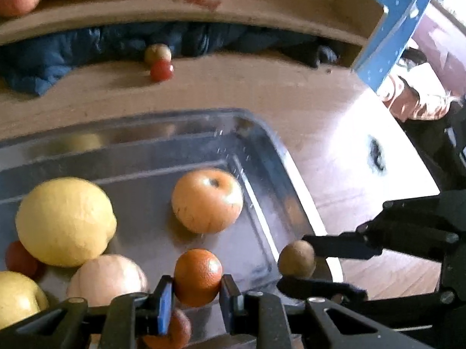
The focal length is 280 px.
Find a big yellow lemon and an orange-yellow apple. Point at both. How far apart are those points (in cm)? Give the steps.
Big yellow lemon: pixel (65, 222), depth ≈ 14.4 cm
Orange-yellow apple: pixel (207, 201), depth ≈ 17.9 cm
Offset in the image plane ≈ 8.0 cm
Depth offset = 17.9 - 14.4 = 3.5 cm
Straight-line distance = √(offset in the image plane² + depth offset²) = √(8.0² + 3.5²) = 8.7 cm
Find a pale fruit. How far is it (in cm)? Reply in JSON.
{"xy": [107, 279], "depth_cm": 13.9}
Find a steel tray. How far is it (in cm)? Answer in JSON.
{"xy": [125, 120], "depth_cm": 22.6}
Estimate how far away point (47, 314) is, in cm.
8.0
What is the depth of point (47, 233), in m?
0.141
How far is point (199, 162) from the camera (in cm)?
23.6
